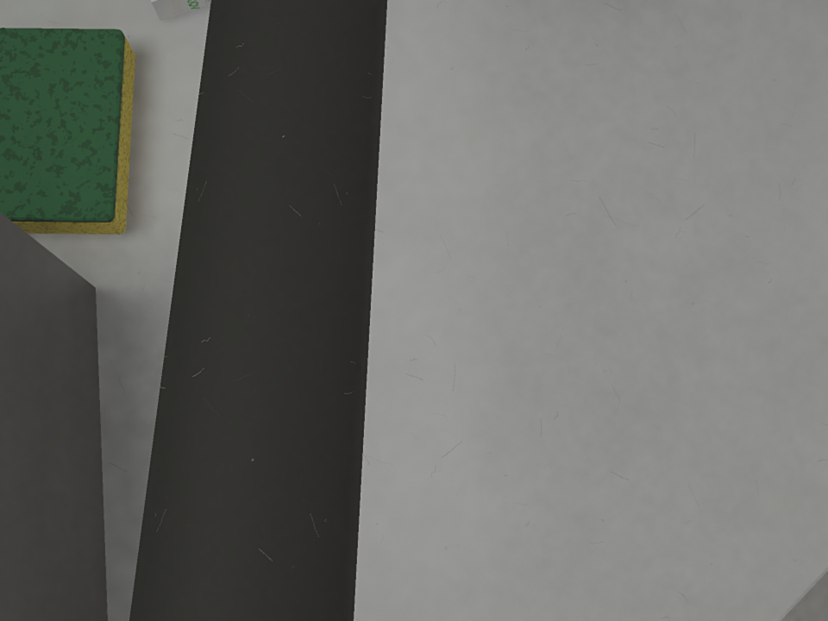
Input: For my depth test, please say which of the surface at [22, 35] and the surface at [255, 336] is the farther object.
Output: The surface at [22, 35] sits farther back.
Input: For my depth test, please say which of the surface at [375, 440] and the surface at [257, 294] is the farther object.
Output: The surface at [375, 440] sits farther back.
Input: Give the depth of the surface at [97, 562] relative to the camera.
Output: Around 60.9cm.
Input: Give me the range from the camera to the surface at [165, 298].
Output: Depth: 65.1cm.
Input: depth from camera for the surface at [144, 434]
Output: 63.7cm from the camera.
